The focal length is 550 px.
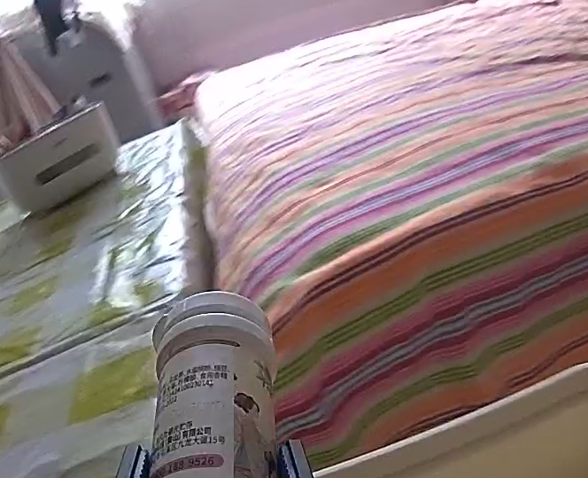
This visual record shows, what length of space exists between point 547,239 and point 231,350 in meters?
0.304

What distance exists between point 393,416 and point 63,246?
445 mm

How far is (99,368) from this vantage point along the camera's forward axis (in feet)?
1.113

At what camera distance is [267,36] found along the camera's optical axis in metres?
2.685

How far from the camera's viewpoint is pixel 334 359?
0.340 metres

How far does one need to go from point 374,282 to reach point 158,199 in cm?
37.6

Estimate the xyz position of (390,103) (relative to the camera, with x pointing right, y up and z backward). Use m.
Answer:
(0.121, 0.168, -0.652)

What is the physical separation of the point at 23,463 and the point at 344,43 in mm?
1210

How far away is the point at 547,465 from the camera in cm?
20.6

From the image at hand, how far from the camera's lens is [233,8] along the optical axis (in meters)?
2.596

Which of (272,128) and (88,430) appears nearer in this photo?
(88,430)

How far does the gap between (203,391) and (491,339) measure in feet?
0.964

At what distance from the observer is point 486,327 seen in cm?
35.9

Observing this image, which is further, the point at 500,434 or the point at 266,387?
the point at 500,434

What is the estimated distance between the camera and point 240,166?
0.671m

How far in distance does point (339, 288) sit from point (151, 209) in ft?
1.110

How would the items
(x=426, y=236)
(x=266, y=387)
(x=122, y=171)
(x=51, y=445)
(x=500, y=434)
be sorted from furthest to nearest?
1. (x=122, y=171)
2. (x=426, y=236)
3. (x=51, y=445)
4. (x=500, y=434)
5. (x=266, y=387)

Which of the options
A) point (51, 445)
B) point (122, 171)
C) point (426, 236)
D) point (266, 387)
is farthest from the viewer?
point (122, 171)

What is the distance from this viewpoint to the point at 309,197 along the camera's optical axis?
0.470 m

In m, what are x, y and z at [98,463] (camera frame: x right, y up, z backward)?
(-0.101, -0.116, -0.255)

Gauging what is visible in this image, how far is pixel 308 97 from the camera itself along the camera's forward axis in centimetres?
84.4

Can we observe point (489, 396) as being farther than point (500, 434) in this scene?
Yes

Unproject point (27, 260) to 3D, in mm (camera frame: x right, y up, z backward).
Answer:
(-327, -19, -618)
